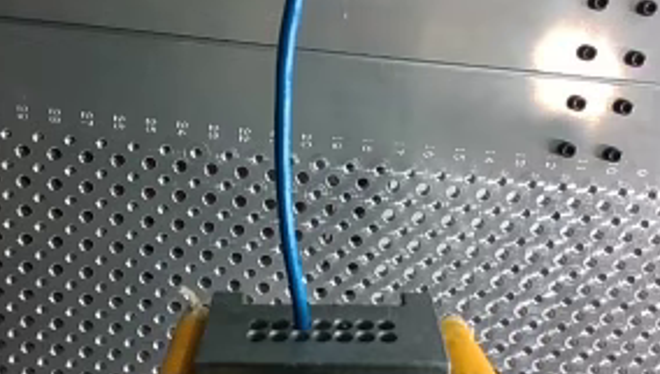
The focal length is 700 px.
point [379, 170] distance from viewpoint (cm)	46.2
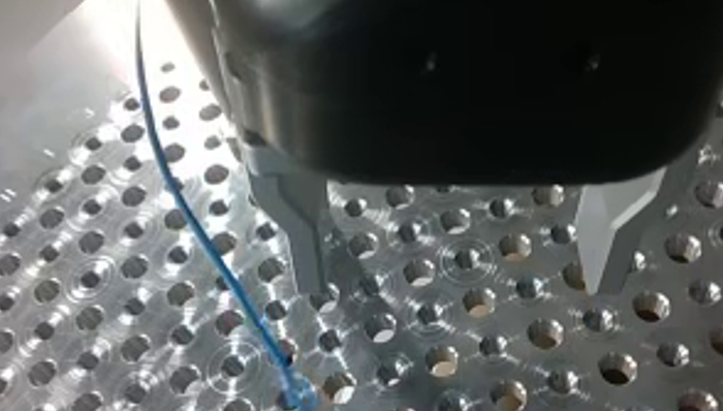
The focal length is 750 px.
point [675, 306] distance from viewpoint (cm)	19.0
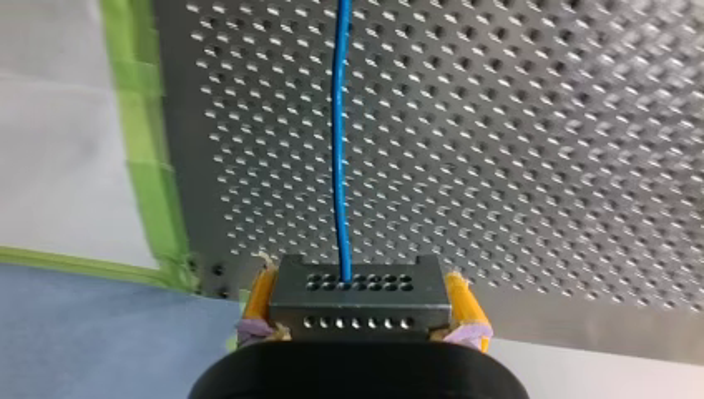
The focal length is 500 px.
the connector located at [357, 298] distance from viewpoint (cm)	11.4
